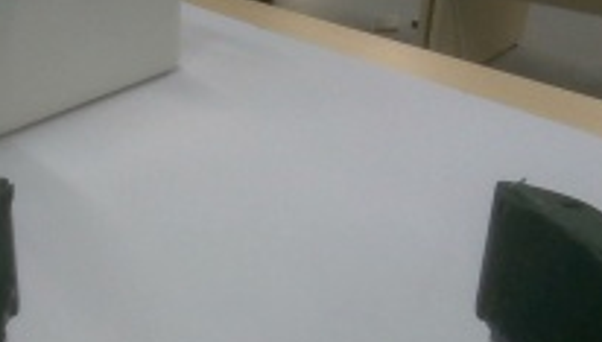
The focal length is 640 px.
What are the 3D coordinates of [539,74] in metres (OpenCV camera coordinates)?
(0.720, -0.298, 2.123)

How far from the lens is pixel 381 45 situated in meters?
0.59

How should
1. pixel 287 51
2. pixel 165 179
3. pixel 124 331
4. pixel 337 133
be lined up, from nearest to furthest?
1. pixel 124 331
2. pixel 165 179
3. pixel 337 133
4. pixel 287 51

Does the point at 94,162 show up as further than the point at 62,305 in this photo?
Yes

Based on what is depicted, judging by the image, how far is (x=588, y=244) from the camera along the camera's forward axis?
85mm

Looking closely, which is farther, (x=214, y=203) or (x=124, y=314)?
(x=214, y=203)

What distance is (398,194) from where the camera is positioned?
0.36 metres

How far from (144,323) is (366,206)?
0.458 feet

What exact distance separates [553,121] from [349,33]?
211 mm

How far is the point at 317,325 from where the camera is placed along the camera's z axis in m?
0.28

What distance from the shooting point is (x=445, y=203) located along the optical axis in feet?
1.17

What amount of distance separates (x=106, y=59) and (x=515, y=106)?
0.964ft

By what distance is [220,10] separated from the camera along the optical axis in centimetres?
67.4

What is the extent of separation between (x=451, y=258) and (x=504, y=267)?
222mm

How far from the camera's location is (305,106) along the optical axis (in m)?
0.45

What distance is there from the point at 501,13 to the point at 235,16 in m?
1.67

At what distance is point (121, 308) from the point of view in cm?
27.7

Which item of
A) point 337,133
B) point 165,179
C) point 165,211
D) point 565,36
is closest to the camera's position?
point 165,211

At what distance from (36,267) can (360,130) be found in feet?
0.73

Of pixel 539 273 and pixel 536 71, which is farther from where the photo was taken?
pixel 536 71

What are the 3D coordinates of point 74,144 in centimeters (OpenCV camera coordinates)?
(-14.7, -1.7, 39.6)

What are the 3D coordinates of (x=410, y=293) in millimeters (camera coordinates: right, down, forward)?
(47, 55, 296)

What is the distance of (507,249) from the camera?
3.98 inches
